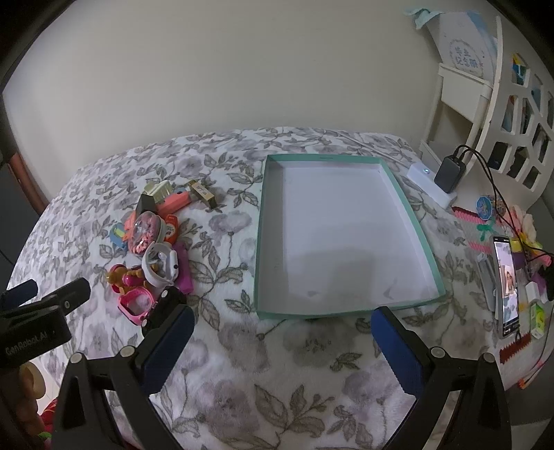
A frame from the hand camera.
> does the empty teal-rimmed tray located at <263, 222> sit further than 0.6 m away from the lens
no
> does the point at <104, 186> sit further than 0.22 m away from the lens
yes
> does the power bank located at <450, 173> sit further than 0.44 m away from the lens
no
